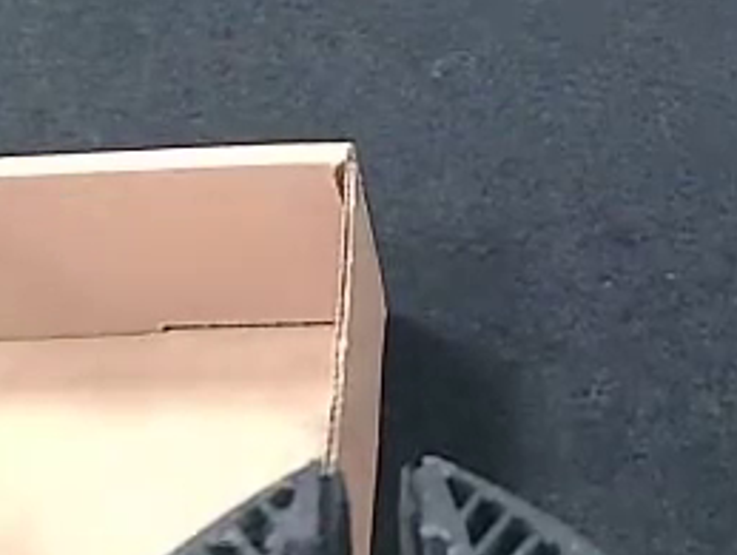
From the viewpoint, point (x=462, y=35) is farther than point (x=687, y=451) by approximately 8.3 cm.
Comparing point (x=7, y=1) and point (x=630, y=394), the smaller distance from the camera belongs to point (x=630, y=394).
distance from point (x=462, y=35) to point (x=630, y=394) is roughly 11.7 cm
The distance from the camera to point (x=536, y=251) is 28.6 cm.
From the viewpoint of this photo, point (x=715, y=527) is 24.0 cm away.
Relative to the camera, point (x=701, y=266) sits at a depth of 27.6 cm.
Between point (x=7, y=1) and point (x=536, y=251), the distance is 17.8 cm.
